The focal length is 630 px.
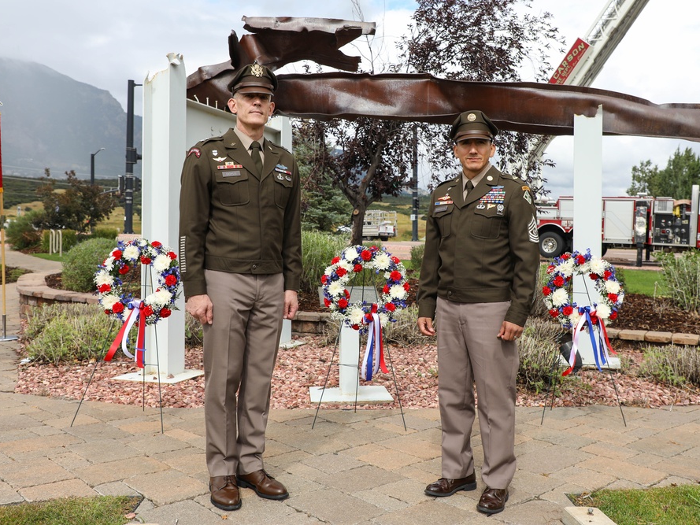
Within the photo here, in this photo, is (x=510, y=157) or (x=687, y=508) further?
(x=510, y=157)

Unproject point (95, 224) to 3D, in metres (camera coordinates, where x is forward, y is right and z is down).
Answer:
(32.88, -13.25, -1.97)

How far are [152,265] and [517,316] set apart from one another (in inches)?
121

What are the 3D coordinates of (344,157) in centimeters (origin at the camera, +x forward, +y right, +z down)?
(1060, -9, -177)

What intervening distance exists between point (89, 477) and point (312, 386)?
7.41 feet

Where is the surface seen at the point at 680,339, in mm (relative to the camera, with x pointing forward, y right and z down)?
(6237, 3249, 758)

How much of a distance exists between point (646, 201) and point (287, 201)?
19920 millimetres

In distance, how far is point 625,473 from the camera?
11.2 feet

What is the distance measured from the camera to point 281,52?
4.62 m

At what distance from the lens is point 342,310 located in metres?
4.48

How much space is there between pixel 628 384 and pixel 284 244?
3667mm

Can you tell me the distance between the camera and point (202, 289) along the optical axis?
9.56 ft

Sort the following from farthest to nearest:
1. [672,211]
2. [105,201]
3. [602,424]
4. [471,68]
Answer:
[105,201], [672,211], [471,68], [602,424]

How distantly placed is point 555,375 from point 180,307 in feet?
10.3

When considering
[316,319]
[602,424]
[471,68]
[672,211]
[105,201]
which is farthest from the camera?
[105,201]

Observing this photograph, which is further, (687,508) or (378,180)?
(378,180)

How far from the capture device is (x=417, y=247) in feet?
45.1

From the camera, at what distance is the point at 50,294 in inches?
337

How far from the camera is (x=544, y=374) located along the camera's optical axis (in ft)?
16.8

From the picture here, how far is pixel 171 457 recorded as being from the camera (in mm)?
3513

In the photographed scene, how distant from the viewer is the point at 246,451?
10.1 ft

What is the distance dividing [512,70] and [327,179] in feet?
14.6

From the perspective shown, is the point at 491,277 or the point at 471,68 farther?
the point at 471,68
